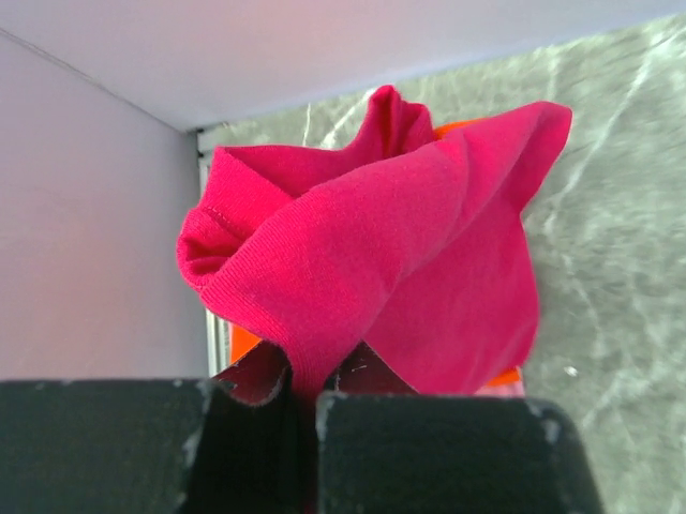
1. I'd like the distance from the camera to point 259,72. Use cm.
38.7 centimetres
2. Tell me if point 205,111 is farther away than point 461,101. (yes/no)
yes
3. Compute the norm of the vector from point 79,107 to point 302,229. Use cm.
37.7 centimetres
